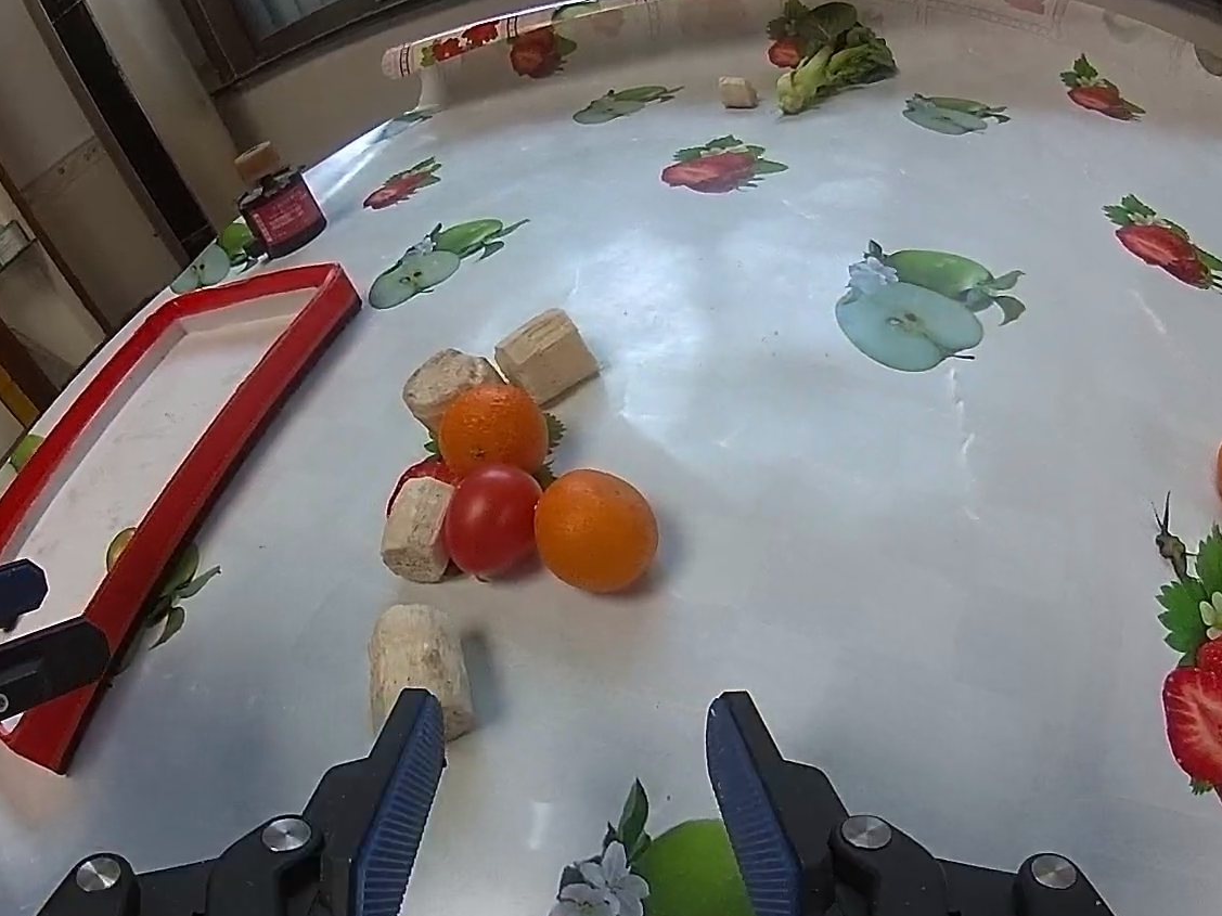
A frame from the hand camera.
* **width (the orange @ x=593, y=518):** 35 mm
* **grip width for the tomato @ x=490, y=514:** 27 mm
